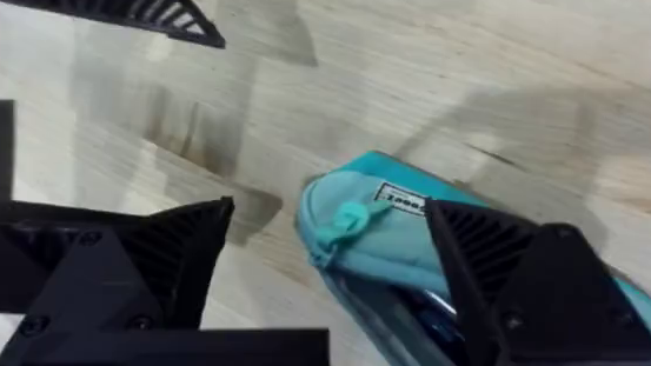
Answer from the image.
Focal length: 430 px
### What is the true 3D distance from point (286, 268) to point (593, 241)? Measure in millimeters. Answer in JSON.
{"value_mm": 196}

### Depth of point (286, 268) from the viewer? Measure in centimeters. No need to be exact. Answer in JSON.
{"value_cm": 32}

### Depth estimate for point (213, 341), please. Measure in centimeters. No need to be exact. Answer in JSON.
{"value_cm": 10}

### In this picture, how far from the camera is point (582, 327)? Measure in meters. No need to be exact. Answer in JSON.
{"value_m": 0.11}

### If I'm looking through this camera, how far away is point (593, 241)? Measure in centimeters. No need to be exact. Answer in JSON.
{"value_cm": 25}

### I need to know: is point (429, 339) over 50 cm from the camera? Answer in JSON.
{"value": false}

